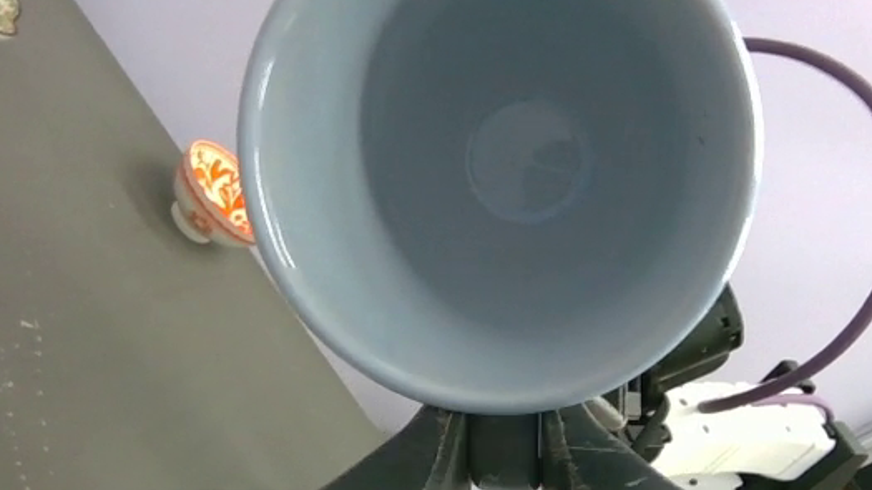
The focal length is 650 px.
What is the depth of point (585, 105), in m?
0.132
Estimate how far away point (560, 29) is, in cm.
12.0
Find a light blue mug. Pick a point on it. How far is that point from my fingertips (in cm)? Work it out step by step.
Where the fingertips would meet: pixel (504, 385), depth ~ 14.9 cm
Light blue mug: pixel (500, 122), depth ~ 13.9 cm
Forward = object depth - fingertip depth = 13.9 - 14.9 = -1.0 cm
Right of the fingertips ~ -0.1 cm
Down from the fingertips ~ -5.8 cm
Total distance = sqrt(forward**2 + right**2 + down**2) = sqrt((-1.0)**2 + (-0.1)**2 + (-5.8)**2) = 5.9 cm
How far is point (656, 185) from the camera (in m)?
0.121
